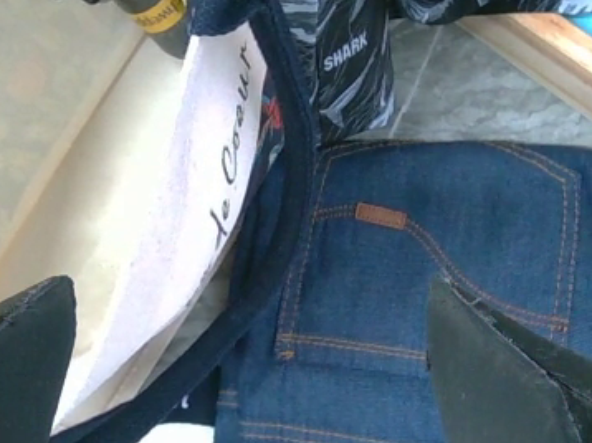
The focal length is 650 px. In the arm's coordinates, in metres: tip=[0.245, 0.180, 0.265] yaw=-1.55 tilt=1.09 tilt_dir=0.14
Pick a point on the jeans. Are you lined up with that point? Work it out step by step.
Jeans: pixel (571, 238)
Going straight down, the gripper lands at: (352, 325)
Gap right in the image: about 0.119 m
Gap up in the image: about 0.046 m
Image right, in the arm's axes = (cos(yaw), sin(yaw)) = (cos(-1.55), sin(-1.55)) = (0.021, -1.000)
Image up, in the arm's axes = (-sin(yaw), cos(yaw)) = (1.000, 0.021)
Move = gap right * image right + gap up * image up = 0.119 * (0.021, -1.000) + 0.046 * (1.000, 0.021) = (0.048, -0.118) m
Target = tip + move = (0.245, 0.180) + (0.048, -0.118) = (0.293, 0.062) m
Length of the move = sqrt(0.048^2 + (-0.118)^2) = 0.127 m
Lined up (within 0.02 m)? 0.127 >= 0.02, so no
